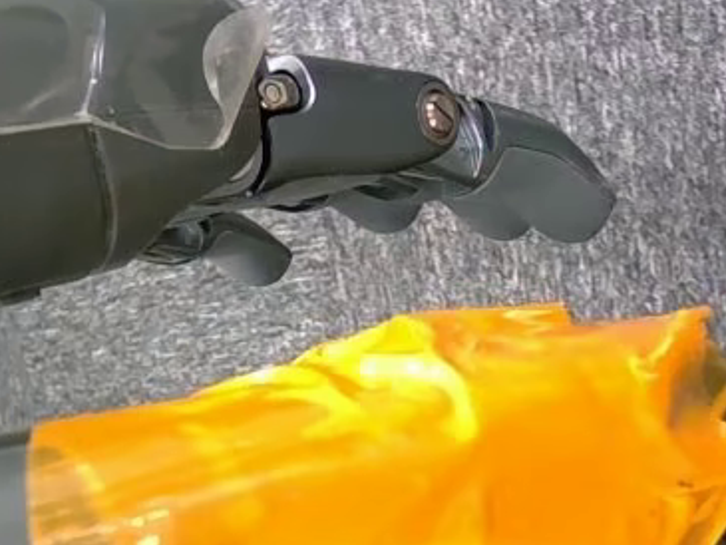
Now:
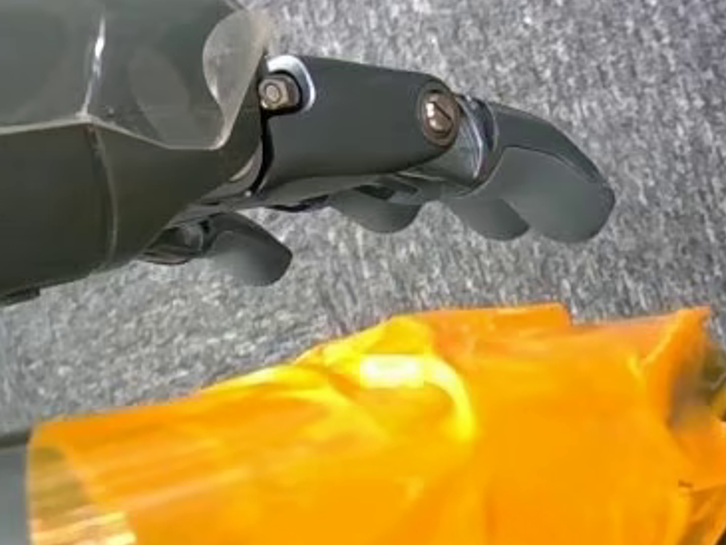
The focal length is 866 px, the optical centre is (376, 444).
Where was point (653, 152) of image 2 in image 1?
[686, 115]
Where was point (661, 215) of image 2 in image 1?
[684, 182]
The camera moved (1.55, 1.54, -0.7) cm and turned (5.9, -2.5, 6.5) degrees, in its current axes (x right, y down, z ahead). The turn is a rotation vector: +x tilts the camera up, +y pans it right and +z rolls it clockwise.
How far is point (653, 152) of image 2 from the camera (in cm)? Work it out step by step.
In image 1: (686, 115)
Lens distortion: small
Without the rotation = (686, 115) rotated by (-5.9, 2.5, -6.5) degrees = (684, 175)
Disparity in x = 684 - 653 = 31 px
Pixels from centre = 684 - 376 = 308 px
Depth = (focal length * move right - pixels from centre * move ahead) / disparity = (866 * 1.55 - 308 * (-0.7)) / 31 = (1342.3 - (-215.6)) / 31 = 1557.9 / 31 = 50.3 cm
